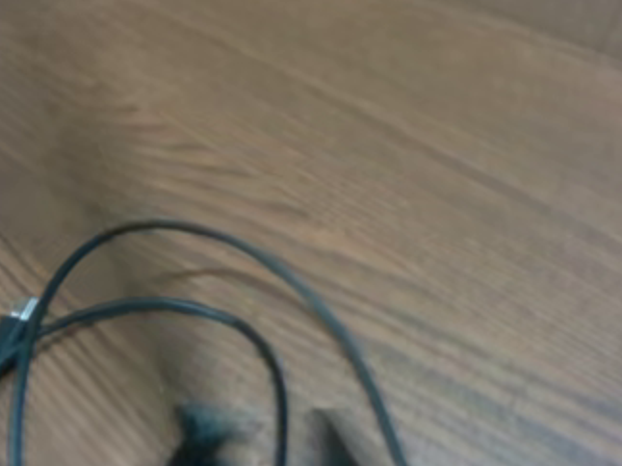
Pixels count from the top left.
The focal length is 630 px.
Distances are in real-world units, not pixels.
Euclidean the spot at x=570, y=93–the spot at x=376, y=116 = 135 mm
Euclidean the spot at x=463, y=388–the spot at x=441, y=355 = 18 mm
Euclidean the spot at x=607, y=172–the spot at x=282, y=314 = 215 mm
depth at the spot at x=285, y=366 = 292 mm
